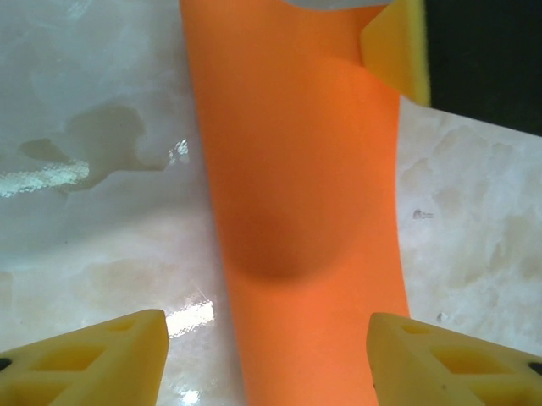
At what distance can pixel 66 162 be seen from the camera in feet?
0.382

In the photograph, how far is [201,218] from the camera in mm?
138

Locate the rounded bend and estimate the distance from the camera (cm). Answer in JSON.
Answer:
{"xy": [296, 212], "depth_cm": 14.4}

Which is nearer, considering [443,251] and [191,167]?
[191,167]

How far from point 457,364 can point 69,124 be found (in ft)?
0.439

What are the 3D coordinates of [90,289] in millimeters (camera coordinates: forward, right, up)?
(127, -67, -32)

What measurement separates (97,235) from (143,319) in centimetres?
5.5

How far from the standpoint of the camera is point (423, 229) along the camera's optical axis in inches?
7.30

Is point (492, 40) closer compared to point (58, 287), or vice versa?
point (492, 40)

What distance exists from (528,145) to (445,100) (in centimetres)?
16.3

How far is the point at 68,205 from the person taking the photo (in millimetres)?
119

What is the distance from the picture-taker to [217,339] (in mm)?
151

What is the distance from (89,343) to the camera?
2.82 inches

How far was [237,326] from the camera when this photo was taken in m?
0.152

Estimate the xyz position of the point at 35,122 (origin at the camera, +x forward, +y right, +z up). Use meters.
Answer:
(0.111, -0.077, 0.028)

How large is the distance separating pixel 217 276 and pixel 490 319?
19.7 centimetres

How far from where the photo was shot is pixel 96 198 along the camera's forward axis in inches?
4.81

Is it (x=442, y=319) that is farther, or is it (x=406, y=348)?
(x=442, y=319)
